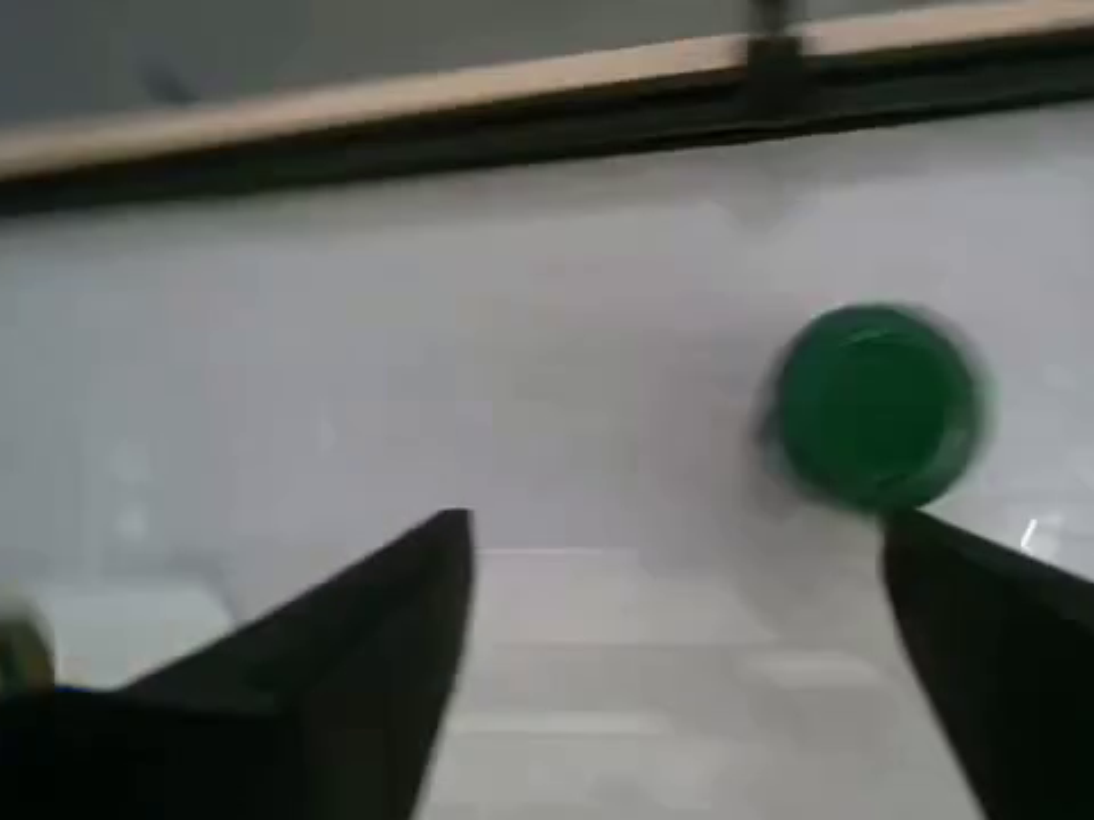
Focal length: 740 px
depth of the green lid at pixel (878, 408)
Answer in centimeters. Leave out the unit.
15.5
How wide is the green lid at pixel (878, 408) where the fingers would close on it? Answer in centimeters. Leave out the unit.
4.2
